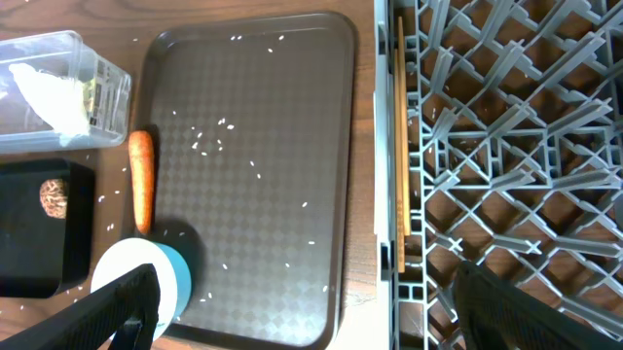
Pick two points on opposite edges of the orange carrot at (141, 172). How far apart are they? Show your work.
Physical size ~ 13.4 cm
Edges: (140, 131), (144, 233)
Size in pixels = sqrt((144 - 140)**2 + (233 - 131)**2) = 102 px
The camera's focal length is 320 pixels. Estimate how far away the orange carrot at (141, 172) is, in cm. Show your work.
Distance from the camera = focal length * physical size / size in pixels = 320 * 13.4 / 102 = 42.0 cm
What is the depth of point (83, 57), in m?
0.382
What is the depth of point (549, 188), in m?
0.296
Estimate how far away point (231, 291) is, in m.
0.376
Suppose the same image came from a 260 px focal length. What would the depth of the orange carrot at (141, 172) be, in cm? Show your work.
Distance from the camera = focal length * physical size / size in pixels = 260 * 13.4 / 102 = 34.2 cm
